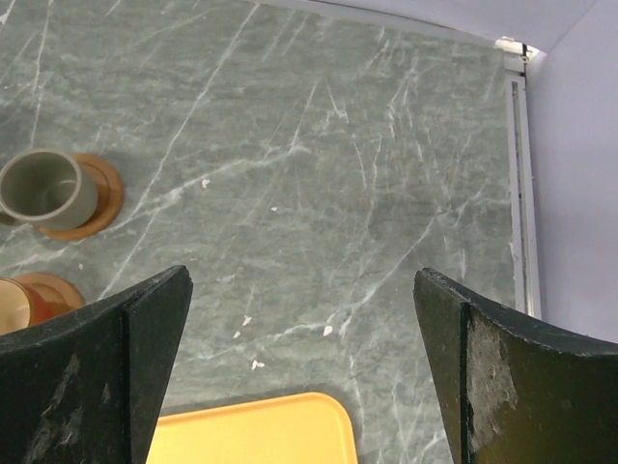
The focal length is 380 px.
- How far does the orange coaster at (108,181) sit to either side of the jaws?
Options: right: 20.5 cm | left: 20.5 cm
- left: 20.5 cm
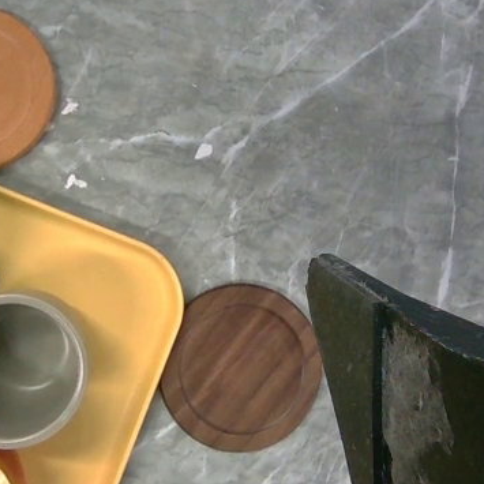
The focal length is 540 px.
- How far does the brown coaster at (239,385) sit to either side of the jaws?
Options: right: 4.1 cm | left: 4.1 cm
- right: 4.1 cm
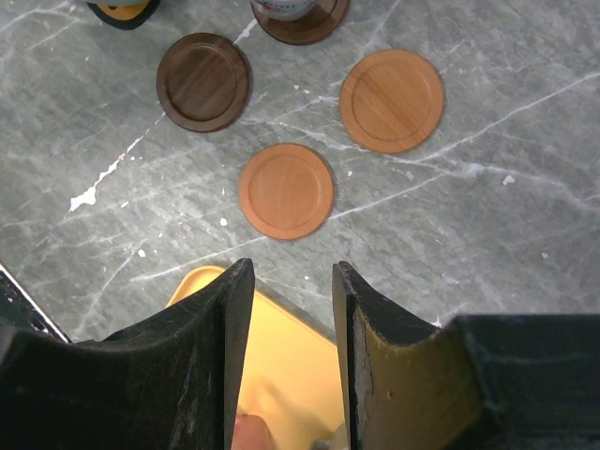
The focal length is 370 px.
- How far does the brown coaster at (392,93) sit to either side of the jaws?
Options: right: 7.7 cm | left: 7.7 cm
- right: 7.7 cm
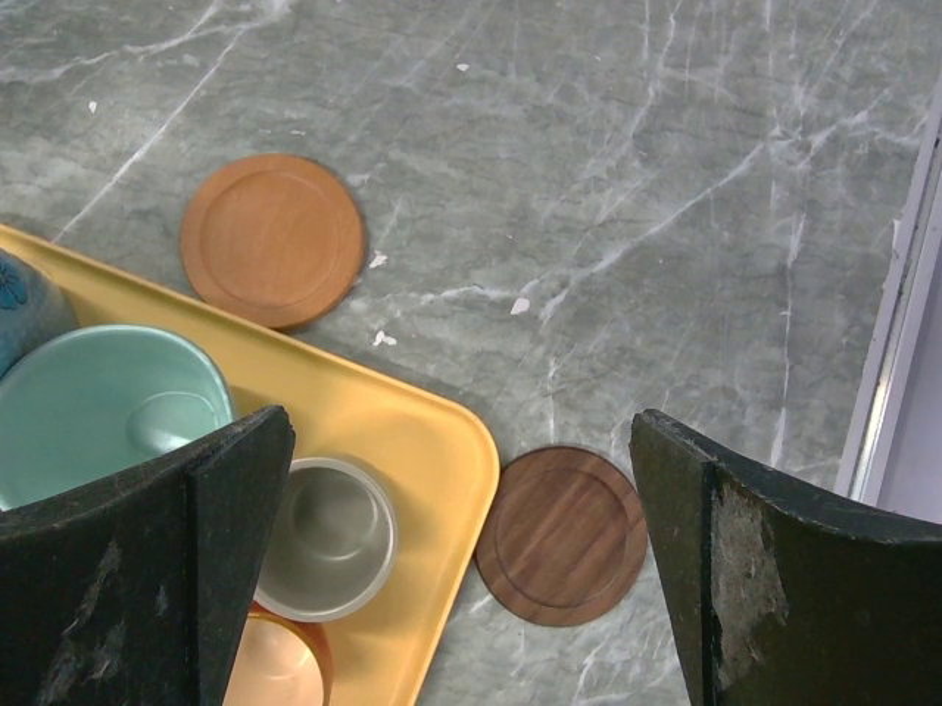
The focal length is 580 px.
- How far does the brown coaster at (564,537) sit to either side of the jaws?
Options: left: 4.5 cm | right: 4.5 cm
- right: 4.5 cm
